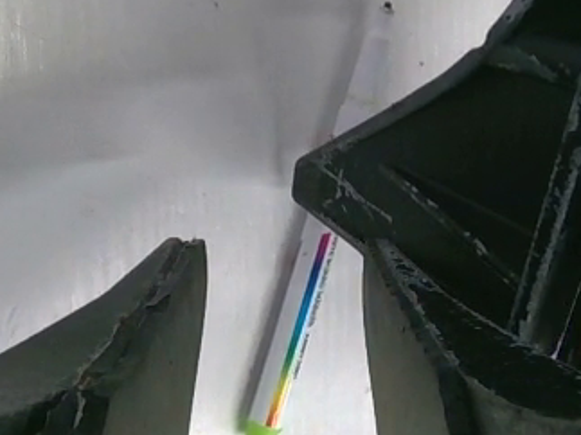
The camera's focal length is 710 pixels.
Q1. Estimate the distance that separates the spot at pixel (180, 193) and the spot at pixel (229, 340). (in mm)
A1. 46

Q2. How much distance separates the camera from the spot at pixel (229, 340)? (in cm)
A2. 19.7

